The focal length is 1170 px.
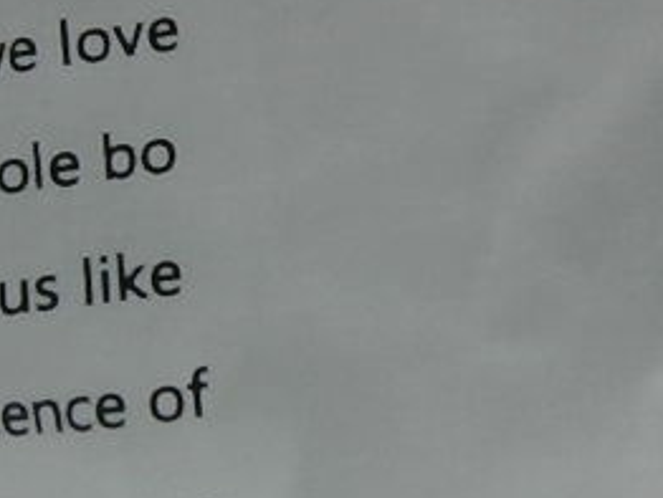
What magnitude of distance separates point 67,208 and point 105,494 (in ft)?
0.172

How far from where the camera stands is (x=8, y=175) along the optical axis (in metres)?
0.222

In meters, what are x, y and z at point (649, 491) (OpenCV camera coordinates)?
(0.053, 0.041, 0.197)

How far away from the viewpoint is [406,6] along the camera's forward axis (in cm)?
20.8

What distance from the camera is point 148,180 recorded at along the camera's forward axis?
0.713ft

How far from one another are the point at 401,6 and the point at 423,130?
23 mm

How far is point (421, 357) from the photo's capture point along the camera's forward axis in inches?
8.16

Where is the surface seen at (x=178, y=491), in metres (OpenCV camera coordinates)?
(-0.027, 0.043, 0.215)

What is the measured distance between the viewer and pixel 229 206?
21.4 centimetres

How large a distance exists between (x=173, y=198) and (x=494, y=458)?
0.244 feet

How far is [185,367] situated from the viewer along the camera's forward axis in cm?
21.5

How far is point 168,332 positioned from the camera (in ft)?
0.707

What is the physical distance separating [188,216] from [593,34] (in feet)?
0.262

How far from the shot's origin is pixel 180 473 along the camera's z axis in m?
0.215

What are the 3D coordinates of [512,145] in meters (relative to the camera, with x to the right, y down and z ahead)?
(0.032, -0.018, 0.205)

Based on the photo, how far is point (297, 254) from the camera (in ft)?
0.695
